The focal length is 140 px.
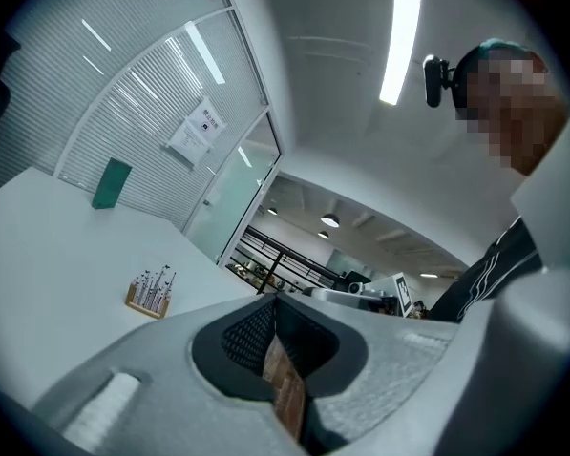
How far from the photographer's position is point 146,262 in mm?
397

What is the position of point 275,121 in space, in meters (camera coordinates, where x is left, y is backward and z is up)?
(0.112, -1.620, 1.402)

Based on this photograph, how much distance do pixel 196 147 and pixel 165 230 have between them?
27.45 inches

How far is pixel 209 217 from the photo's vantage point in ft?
5.203

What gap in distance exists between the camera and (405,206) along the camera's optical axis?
6.227ft

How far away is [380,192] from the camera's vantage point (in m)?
2.016

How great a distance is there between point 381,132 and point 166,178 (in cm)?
323.5

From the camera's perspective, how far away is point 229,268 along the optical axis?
317.7cm

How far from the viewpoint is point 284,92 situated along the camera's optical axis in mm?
1438

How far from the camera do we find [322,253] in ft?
16.697

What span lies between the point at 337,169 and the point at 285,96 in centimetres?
136.0

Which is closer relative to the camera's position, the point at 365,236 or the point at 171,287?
the point at 171,287

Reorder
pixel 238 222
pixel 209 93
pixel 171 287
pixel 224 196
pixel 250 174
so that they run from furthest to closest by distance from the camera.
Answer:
1. pixel 238 222
2. pixel 250 174
3. pixel 224 196
4. pixel 209 93
5. pixel 171 287

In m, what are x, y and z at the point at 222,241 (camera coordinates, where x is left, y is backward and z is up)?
(0.908, -2.000, -0.209)

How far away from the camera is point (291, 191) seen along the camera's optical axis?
16.956 ft

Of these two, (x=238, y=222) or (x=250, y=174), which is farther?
(x=238, y=222)

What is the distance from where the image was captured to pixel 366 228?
16.923 ft

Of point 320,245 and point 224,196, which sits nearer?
point 224,196

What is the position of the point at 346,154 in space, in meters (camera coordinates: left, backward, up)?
(-1.092, -2.271, 1.296)

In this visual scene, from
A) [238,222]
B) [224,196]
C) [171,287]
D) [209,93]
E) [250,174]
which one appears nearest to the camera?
[171,287]

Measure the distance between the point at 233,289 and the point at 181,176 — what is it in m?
0.979

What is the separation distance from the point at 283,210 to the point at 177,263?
204.20 inches

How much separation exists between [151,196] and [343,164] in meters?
2.579
